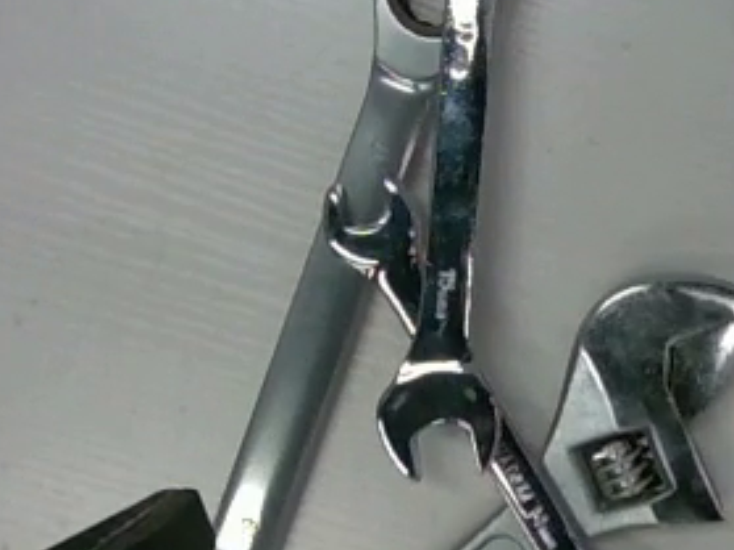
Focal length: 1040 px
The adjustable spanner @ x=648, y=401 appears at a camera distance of 0.26 m.
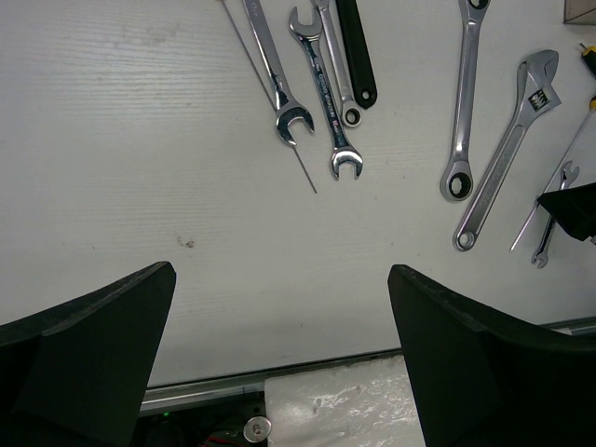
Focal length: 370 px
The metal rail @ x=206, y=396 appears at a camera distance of 0.37 m.
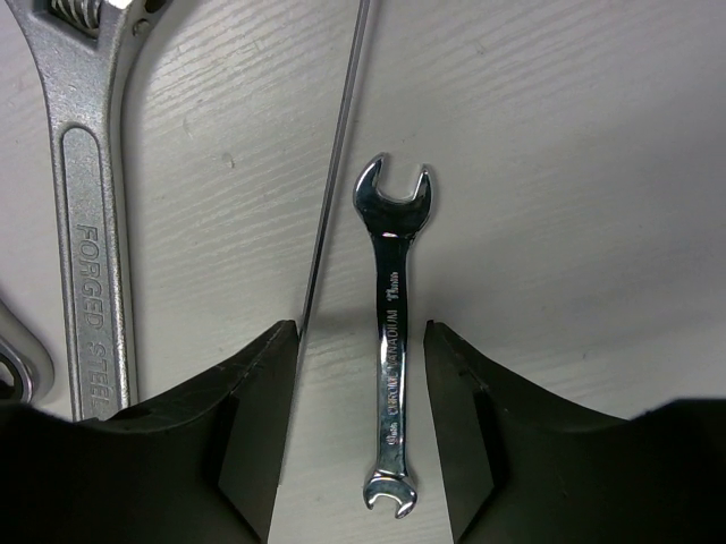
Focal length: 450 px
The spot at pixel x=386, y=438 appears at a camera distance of 0.16 m.
